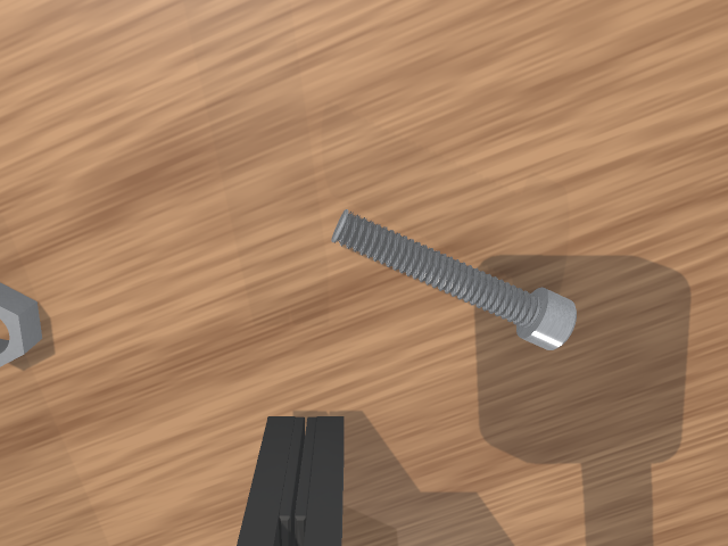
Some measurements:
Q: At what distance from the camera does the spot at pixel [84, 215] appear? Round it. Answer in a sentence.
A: The spot at pixel [84, 215] is at a depth of 5 inches.
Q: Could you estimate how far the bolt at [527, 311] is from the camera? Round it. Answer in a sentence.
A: From the lens, the bolt at [527, 311] is about 5 inches away.
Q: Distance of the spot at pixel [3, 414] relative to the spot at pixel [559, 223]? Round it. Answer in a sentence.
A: The estimated distance from the spot at pixel [3, 414] to the spot at pixel [559, 223] is 6 inches.
